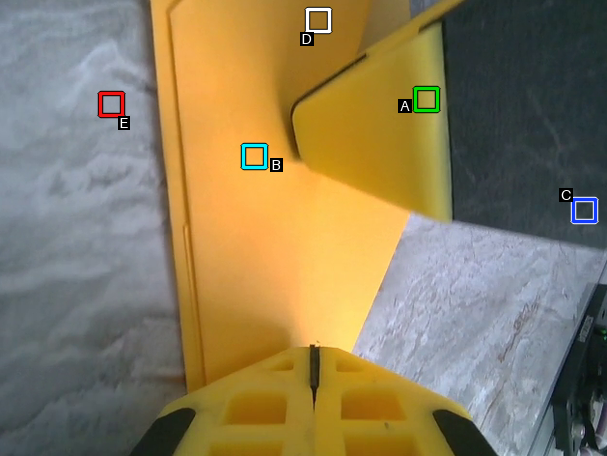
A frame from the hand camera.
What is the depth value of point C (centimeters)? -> Around 7 cm
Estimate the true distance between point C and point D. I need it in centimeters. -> Around 8 cm
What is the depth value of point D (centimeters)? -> Around 10 cm
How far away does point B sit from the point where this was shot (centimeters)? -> Around 9 cm
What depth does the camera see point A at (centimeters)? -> Around 6 cm
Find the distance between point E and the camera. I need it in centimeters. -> Around 7 cm
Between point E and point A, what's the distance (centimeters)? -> Around 5 cm
